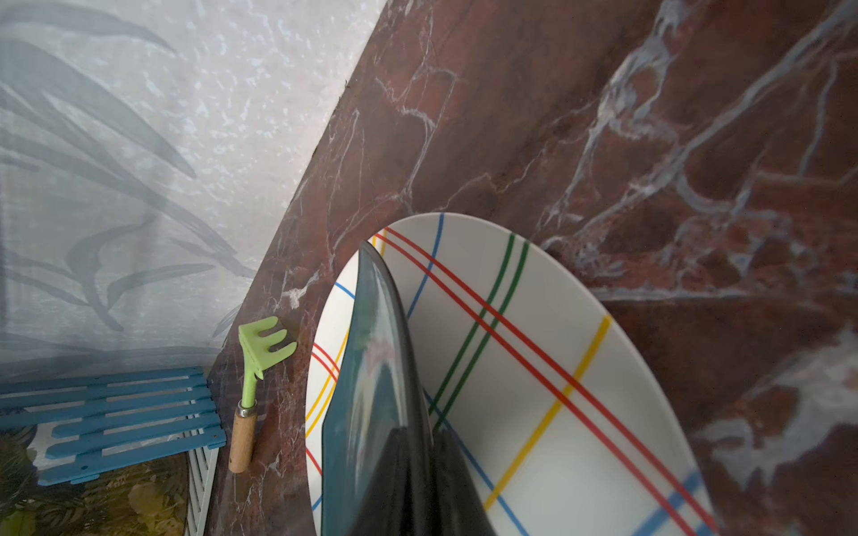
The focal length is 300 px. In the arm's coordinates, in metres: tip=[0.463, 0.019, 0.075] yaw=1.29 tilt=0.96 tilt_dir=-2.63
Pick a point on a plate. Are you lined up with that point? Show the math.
Plate: pixel (540, 386)
Spot straight below the gripper: (520, 404)
Error right in the image ≈ 0.015 m
Error up in the image ≈ 0.010 m
Image right, in the arm's axes = (cos(yaw), sin(yaw)) = (cos(1.29), sin(1.29)) = (0.277, 0.961)
Image up, in the arm's axes = (-sin(yaw), cos(yaw)) = (-0.961, 0.277)
Move = error right × image right + error up × image up = 0.015 × (0.277, 0.961) + 0.010 × (-0.961, 0.277) = (-0.005, 0.017) m
Target = tip + move = (0.463, 0.019) + (-0.005, 0.017) = (0.458, 0.036) m
Length of the move = √((-0.005)² + 0.017²) = 0.018 m
Lined up (within 0.02 m)? 0.018 < 0.02, so yes
